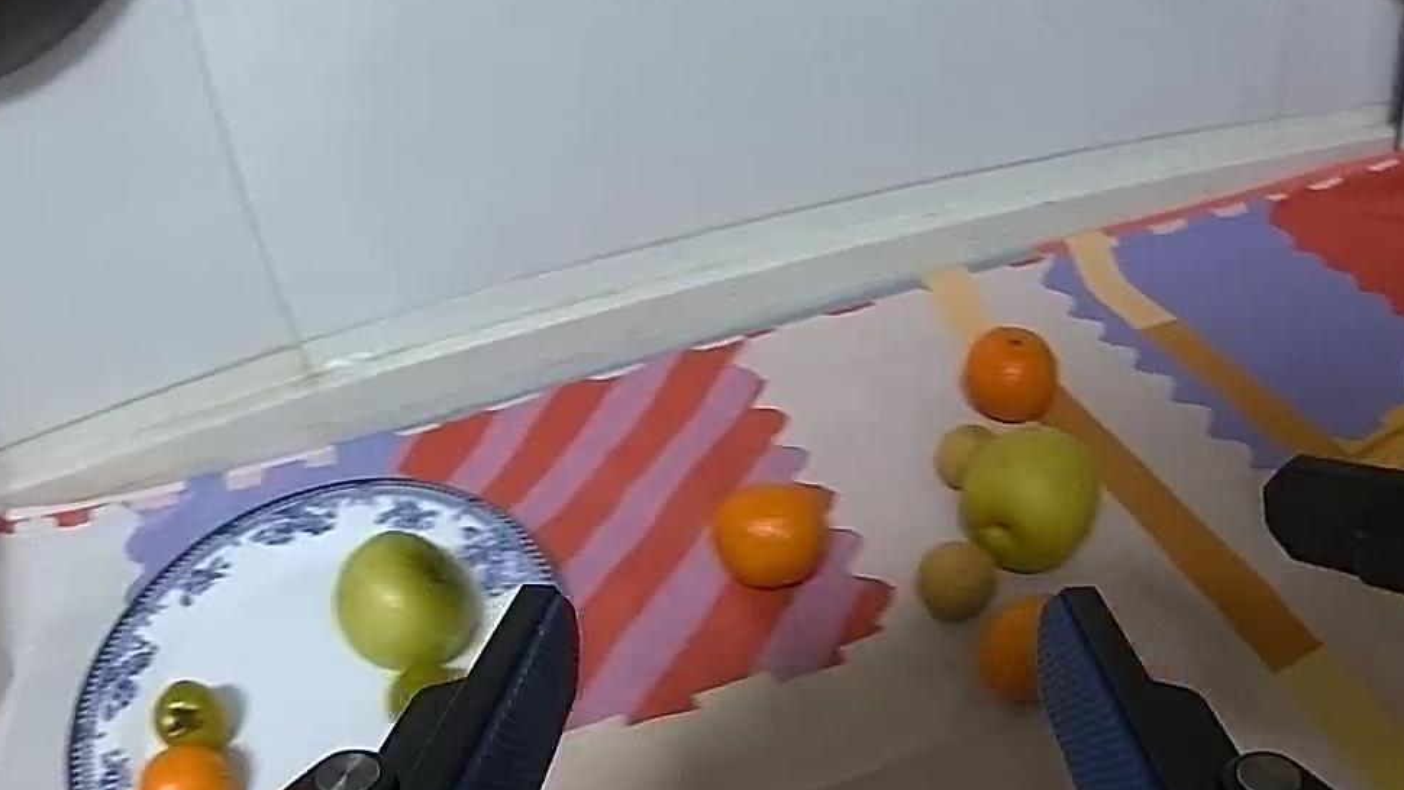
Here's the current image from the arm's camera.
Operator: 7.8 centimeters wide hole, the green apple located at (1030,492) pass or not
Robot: yes
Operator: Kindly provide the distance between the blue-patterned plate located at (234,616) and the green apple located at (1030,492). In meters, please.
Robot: 0.317 meters
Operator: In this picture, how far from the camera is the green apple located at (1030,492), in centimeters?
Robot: 28.6 centimeters
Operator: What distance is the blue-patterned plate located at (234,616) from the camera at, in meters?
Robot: 0.304 meters
